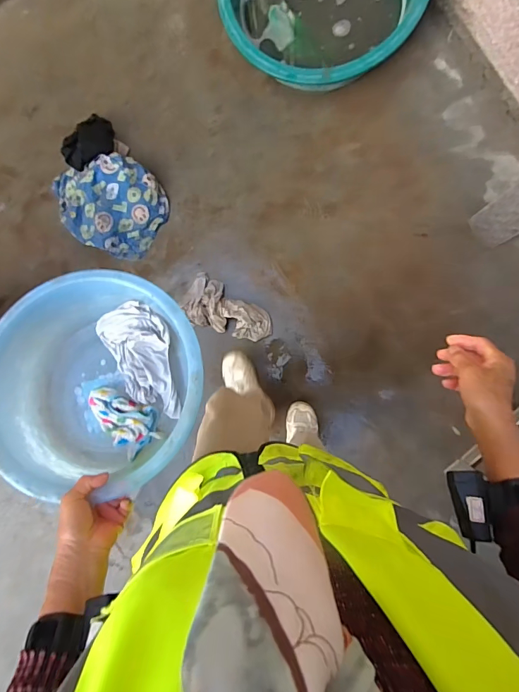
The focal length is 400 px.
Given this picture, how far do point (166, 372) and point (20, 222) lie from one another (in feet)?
3.850

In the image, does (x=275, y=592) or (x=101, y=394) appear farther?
(x=101, y=394)

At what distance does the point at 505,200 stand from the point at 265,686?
124.8cm

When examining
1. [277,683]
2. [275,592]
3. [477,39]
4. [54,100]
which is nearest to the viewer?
[277,683]

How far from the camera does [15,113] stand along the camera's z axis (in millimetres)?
1360

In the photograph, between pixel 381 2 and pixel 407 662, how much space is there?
1.558 metres

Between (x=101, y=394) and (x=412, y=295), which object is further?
(x=412, y=295)

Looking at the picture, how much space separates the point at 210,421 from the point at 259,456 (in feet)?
0.591

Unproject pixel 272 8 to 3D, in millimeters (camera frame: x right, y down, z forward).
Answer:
(40, -1022, 1198)

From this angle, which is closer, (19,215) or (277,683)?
(277,683)

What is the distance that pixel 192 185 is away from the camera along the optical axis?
1302mm

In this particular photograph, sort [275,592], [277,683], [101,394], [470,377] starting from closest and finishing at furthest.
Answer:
1. [277,683]
2. [275,592]
3. [470,377]
4. [101,394]

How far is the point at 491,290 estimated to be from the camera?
126.7 centimetres

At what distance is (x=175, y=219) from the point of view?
1312 mm

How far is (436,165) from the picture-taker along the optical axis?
4.247ft

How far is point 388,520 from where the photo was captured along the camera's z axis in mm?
327

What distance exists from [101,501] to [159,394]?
17.1cm

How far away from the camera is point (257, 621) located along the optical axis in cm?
16.5

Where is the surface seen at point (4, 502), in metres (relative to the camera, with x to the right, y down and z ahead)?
(-0.859, 0.526, 1.332)

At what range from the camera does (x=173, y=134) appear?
1.356 meters

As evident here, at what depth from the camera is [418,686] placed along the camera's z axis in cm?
19.9

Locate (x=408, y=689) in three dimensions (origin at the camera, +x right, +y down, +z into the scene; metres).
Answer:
(0.074, 0.171, 0.197)

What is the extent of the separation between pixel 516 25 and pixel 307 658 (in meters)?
1.443
